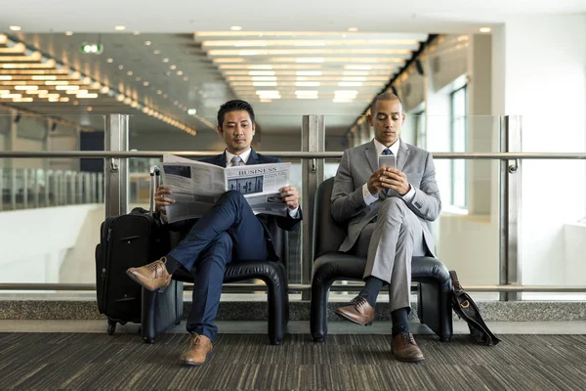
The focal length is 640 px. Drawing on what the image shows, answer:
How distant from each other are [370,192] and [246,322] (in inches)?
43.9

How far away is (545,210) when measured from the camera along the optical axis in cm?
406

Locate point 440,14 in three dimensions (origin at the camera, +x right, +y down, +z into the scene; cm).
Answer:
(192, -235, 834)

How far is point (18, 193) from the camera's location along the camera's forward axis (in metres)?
4.07

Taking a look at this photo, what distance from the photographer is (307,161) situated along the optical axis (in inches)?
150

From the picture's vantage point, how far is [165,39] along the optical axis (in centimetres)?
1086

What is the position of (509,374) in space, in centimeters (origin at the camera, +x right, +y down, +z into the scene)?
(87, 72, 258)

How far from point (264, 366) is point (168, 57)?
10.2m

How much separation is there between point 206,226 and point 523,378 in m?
1.50

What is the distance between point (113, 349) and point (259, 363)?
0.74 m

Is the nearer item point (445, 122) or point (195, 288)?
point (195, 288)

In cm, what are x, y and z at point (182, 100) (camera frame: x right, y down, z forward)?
(-259, -222, 1500)

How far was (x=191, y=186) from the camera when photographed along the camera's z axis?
122 inches

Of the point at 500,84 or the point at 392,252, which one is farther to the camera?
the point at 500,84

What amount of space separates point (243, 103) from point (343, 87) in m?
11.2

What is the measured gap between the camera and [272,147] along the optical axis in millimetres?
3854

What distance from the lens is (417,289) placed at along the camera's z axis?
3.70 meters

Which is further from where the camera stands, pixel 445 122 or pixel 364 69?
pixel 364 69

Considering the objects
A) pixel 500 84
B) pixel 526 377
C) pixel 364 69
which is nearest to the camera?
pixel 526 377

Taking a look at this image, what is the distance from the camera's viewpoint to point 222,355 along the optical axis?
115 inches

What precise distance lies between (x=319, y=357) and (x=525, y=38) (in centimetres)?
691

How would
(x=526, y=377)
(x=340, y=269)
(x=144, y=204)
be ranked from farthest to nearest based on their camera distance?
1. (x=144, y=204)
2. (x=340, y=269)
3. (x=526, y=377)

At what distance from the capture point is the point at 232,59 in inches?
476
